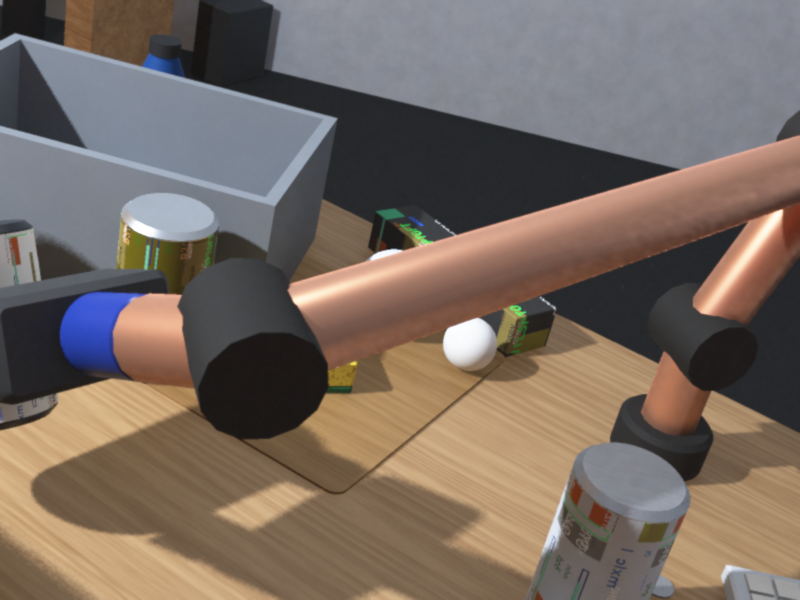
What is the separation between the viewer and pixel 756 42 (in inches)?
142.79

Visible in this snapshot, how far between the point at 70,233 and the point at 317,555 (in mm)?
332

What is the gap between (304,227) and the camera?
97.3cm

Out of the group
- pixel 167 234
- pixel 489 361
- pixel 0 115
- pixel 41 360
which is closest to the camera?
pixel 41 360

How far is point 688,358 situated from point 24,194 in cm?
50.1

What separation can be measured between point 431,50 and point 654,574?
10.817 feet

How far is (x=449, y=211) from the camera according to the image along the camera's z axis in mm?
3174

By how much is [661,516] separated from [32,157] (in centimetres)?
52.1

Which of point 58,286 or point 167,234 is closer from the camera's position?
point 58,286

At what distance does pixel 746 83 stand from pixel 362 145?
129.1 centimetres

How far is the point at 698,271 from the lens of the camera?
124.75 inches

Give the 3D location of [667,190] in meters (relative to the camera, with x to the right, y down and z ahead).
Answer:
(0.148, -0.061, 0.626)

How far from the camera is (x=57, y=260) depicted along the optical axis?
0.871 metres

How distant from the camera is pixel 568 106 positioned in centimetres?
380.3

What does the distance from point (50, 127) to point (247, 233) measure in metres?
0.310

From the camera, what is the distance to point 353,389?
2.788 ft

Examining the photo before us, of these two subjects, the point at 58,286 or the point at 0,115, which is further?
the point at 0,115

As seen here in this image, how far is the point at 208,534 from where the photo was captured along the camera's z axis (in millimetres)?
689

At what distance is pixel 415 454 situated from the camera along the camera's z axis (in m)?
0.800

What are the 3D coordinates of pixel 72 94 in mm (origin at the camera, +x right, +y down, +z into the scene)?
(-294, -185, 1014)

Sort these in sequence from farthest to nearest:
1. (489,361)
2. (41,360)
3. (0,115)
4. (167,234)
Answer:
(0,115) > (489,361) > (167,234) > (41,360)

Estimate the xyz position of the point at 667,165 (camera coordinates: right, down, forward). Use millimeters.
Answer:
(914, -459, 3858)

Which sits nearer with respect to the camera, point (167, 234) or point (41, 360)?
point (41, 360)
